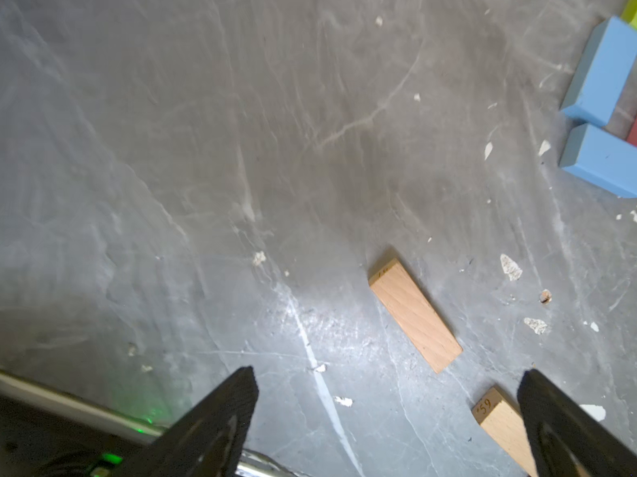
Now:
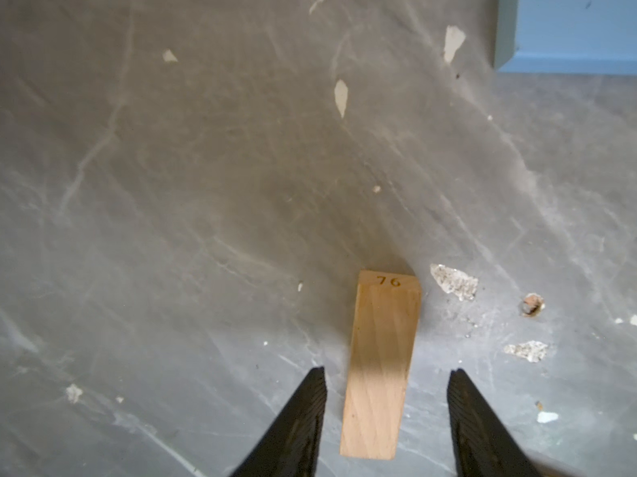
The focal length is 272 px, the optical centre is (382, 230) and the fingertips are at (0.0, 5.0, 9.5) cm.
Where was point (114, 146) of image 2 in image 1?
[369, 125]
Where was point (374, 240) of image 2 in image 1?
[478, 228]
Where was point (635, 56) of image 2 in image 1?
[619, 185]
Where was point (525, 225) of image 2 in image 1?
[553, 249]
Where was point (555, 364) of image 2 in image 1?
[548, 339]
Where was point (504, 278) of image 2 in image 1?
[535, 275]
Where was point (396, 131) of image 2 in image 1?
[507, 176]
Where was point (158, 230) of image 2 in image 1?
[367, 177]
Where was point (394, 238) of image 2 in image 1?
[488, 231]
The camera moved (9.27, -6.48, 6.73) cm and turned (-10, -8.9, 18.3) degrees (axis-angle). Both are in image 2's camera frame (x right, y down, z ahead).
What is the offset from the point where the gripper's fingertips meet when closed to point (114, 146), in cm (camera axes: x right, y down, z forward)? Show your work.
Match in image 1: (369, 125)
Lens distortion: small
With the camera's turn undone = (369, 125) rotated by (10, 8.9, -18.3) degrees = (368, 71)
Disparity in x = 368 - 114 = 254 px
Pixels from centre = 368 - 382 = -14 px
Depth = (focal length · move right - pixels from centre · move ahead) / disparity = (272 · 9.27 - (-14) · 6.73) / 254 = (2521.44 - (-94.22)) / 254 = 2615.66 / 254 = 10.3 cm
Right of the camera ≈ -10.2 cm
Down from the camera ≈ -3.0 cm
From the fingertips = (right, down, depth) - fingertips = (-10.2, -3.0, 10.3) - (0.0, 5.0, 9.5) = (-10.2, -8.0, 0.8) cm
Would the fingertips close on that exact spot? no
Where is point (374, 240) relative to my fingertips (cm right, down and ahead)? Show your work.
Match in image 1: (478, 228)
Lens distortion: small
With the camera's turn undone = (478, 228) rotated by (10, 8.9, -18.3) degrees = (517, 138)
Disparity in x = 517 - 374 = 143 px
Pixels from centre = 517 - 382 = 135 px
Depth = (focal length · move right - pixels from centre · move ahead) / disparity = (272 · 9.27 - 135 · 6.73) / 143 = (2521.44 - 908.55) / 143 = 1612.89 / 143 = 11.3 cm
Right of the camera = (x - centre x) · depth / focal length = (374 - 382) · 11.3 / 272 = -0.3 cm
Down from the camera = (y - centre y) · depth / focal length = (240 - 230) · 11.3 / 272 = 0.4 cm
From the fingertips = (right, down, depth) - fingertips = (-0.3, 0.4, 11.3) - (0.0, 5.0, 9.5) = (-0.3, -4.6, 1.8) cm
Would the fingertips close on that exact spot? no
